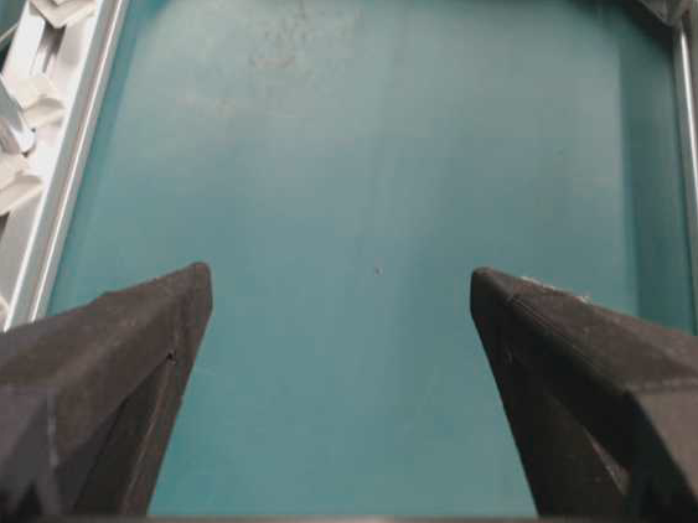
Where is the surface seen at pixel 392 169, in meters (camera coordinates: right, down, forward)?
(0.017, -0.036, 0.312)

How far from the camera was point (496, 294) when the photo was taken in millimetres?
151

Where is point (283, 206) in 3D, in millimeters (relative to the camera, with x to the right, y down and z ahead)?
(-25, -21, 302)

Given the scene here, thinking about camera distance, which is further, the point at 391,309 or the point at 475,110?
the point at 475,110

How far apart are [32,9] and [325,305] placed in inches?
6.11

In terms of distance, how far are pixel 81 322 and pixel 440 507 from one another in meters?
0.18

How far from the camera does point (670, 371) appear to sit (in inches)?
3.92

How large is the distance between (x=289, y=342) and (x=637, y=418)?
201 millimetres

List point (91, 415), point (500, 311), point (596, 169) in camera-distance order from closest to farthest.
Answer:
point (91, 415) → point (500, 311) → point (596, 169)

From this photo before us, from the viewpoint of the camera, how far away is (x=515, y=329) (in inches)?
5.60

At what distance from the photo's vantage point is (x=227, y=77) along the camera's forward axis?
32.2 cm

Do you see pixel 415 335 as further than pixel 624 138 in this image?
No

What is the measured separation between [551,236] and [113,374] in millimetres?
232

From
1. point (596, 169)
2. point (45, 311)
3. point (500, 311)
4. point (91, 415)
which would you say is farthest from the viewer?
point (596, 169)

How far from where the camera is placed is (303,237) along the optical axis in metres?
0.30

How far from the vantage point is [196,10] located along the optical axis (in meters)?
0.33

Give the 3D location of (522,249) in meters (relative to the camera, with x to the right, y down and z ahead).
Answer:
(0.066, -0.005, 0.303)

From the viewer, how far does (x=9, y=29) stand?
323 mm

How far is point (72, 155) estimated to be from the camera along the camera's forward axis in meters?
0.29

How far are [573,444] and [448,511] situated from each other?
144 millimetres

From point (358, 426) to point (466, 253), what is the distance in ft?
0.26

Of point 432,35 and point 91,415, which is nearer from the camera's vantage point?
point 91,415

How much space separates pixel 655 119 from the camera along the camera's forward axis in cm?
32.9
